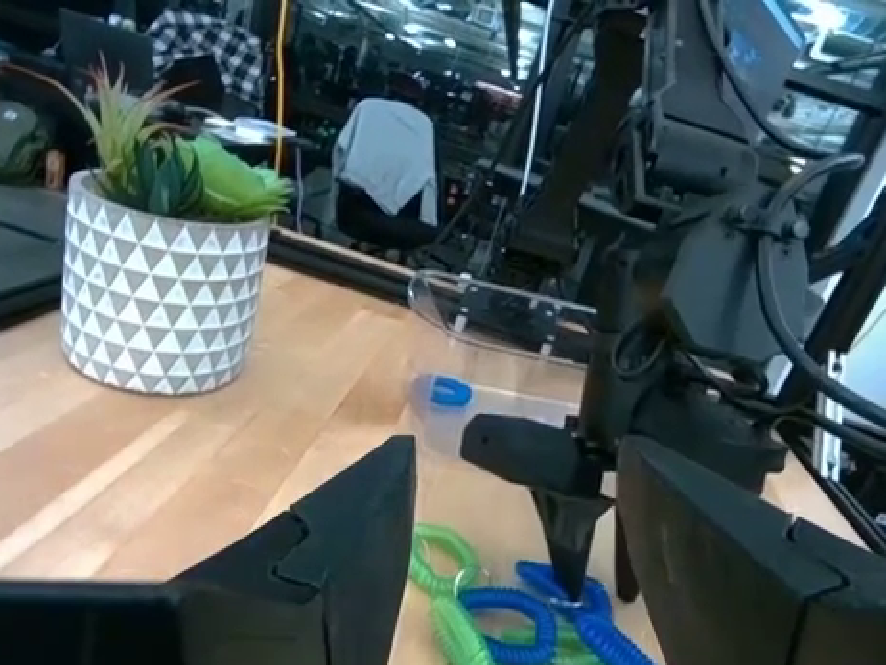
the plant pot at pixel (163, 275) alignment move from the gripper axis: left: 19.3 cm; down: 3.4 cm
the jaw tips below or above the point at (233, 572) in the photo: above
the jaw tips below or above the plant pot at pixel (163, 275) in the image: below
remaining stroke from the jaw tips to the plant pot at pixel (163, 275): 29.1 cm
